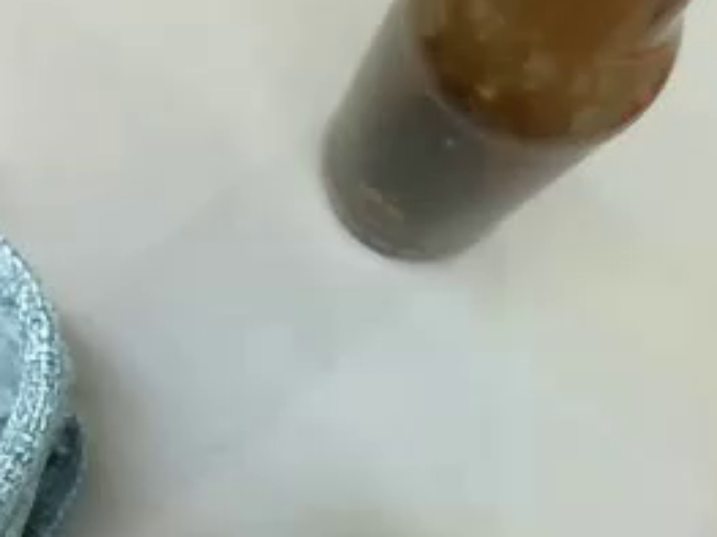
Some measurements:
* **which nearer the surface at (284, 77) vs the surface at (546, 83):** The surface at (546, 83).
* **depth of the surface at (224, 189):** 28 cm.
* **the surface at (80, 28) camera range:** 28 cm.
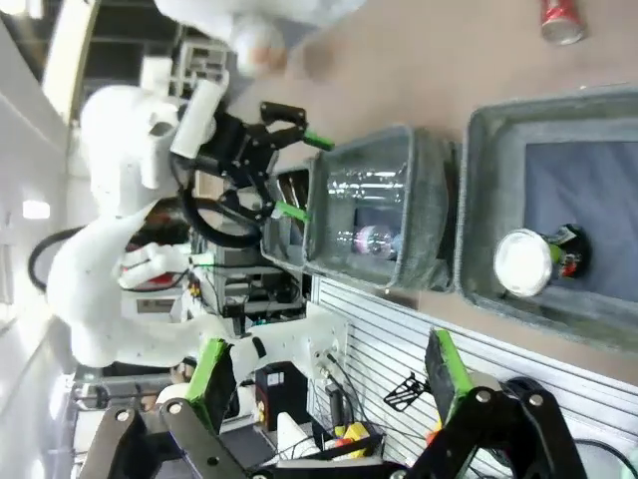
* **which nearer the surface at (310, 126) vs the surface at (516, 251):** The surface at (516, 251).
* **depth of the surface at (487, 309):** 34 cm.
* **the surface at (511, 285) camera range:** 28 cm.
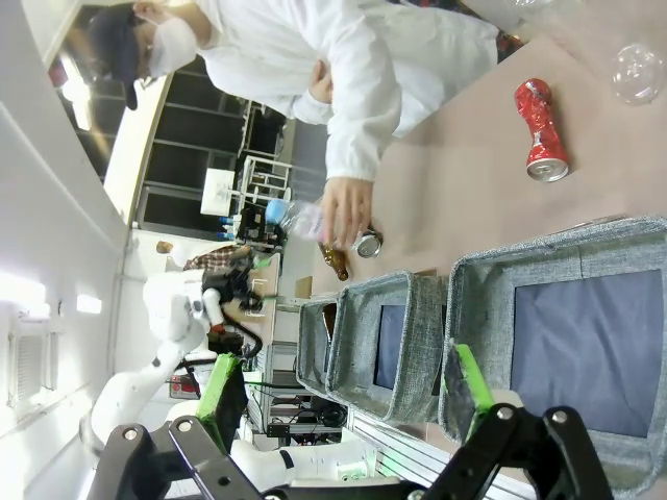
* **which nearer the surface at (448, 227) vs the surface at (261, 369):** The surface at (448, 227).
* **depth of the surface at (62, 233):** 276 cm.
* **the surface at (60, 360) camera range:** 279 cm.
